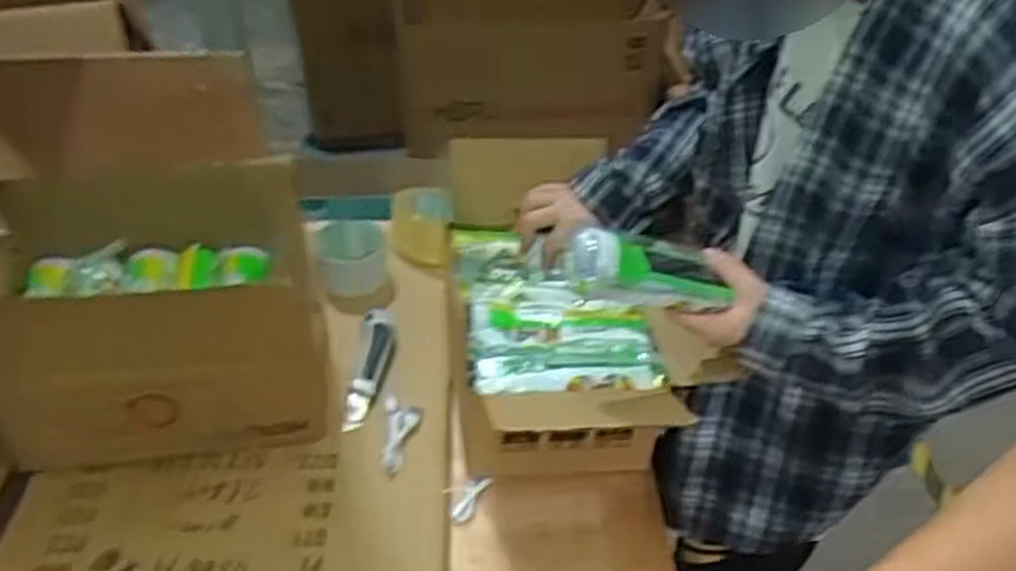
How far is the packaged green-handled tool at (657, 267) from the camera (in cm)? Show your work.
Opposite edges: (561, 257), (732, 291)
Actual span across the view ≈ 14.0 cm
Apparent span = √((732 - 561)² + (291 - 257)²) = 174 px
Focal length ≈ 870 px
Distance from the camera = focal length · actual span / apparent span = 870 · 14.0 / 174 = 70.0 cm
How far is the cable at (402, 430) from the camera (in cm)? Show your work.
Opposite edges: (392, 393), (388, 475)
Actual span across the view ≈ 7.8 cm
Apparent span = √((392 - 388)² + (475 - 393)²) = 82 px
Distance from the camera = focal length · actual span / apparent span = 870 · 7.8 / 82 = 82.8 cm
